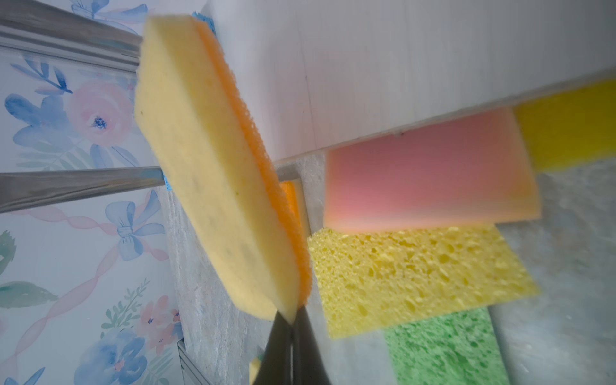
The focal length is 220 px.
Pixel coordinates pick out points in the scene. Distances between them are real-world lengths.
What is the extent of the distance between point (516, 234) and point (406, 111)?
3.97 inches

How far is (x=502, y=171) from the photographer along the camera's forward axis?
86 millimetres

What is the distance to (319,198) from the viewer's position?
0.706 ft

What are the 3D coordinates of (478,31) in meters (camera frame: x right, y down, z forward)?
(0.067, -0.054, 0.078)

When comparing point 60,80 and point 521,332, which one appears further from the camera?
point 60,80

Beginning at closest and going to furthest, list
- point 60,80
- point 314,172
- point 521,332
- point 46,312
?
point 521,332
point 314,172
point 46,312
point 60,80

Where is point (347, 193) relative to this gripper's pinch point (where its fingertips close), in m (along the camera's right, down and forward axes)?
(0.036, -0.050, 0.042)

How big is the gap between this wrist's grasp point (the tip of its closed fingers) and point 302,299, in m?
0.022

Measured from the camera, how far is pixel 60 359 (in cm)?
45.6

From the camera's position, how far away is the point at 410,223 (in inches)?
4.72

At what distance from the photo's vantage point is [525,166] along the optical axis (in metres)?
0.082

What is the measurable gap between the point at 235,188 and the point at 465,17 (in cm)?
10.2

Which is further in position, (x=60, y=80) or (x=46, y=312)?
(x=60, y=80)

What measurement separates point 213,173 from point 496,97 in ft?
0.338

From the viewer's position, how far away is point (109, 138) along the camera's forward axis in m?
0.532

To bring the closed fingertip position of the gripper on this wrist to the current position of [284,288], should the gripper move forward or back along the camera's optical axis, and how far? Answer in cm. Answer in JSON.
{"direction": "back", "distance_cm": 2.0}

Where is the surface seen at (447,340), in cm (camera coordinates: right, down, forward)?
(10.1, 9.0, 14.0)

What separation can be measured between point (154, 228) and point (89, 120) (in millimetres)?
285

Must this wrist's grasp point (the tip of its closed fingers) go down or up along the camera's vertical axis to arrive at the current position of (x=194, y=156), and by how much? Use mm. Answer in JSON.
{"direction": "up", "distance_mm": 63}

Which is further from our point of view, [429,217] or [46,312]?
[46,312]

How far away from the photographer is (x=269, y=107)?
153 millimetres

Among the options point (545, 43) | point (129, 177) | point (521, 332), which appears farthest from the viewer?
point (129, 177)

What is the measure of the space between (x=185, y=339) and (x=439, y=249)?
678 millimetres

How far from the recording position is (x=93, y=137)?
51.2 cm

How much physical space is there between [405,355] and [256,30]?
0.246 meters

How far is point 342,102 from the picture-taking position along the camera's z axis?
0.116 meters

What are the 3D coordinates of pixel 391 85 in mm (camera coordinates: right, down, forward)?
(46, -46, 99)
